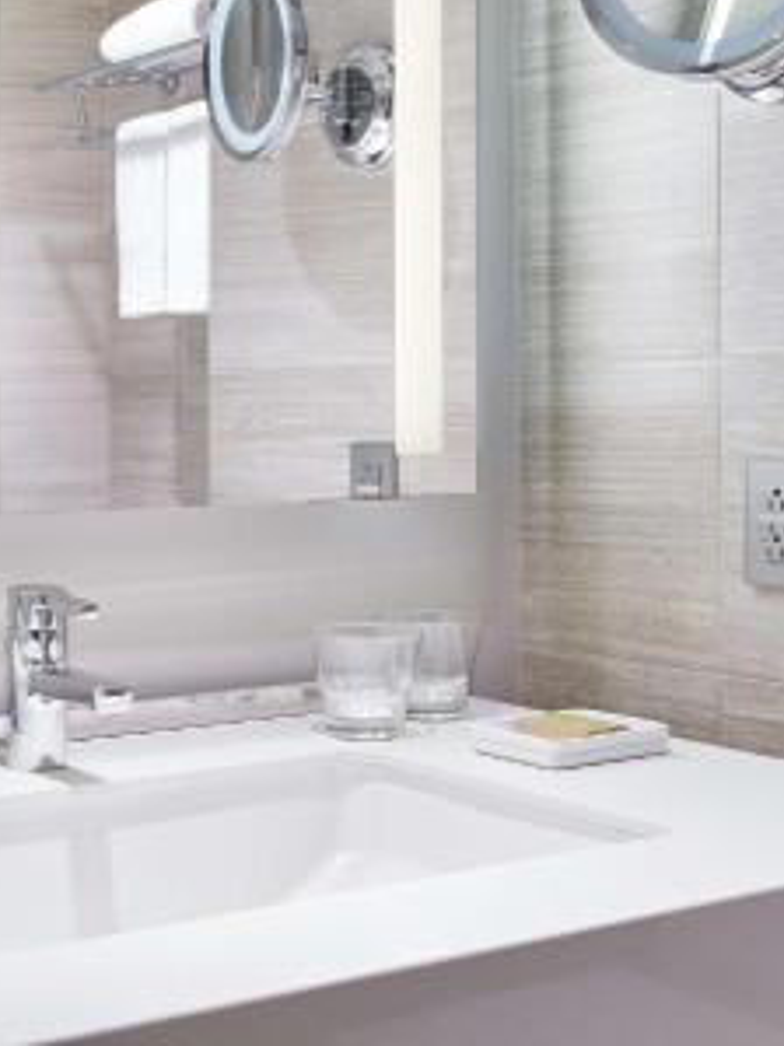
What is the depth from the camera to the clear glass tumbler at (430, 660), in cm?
157.6
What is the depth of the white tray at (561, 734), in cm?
143.2
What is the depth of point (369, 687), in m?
1.496
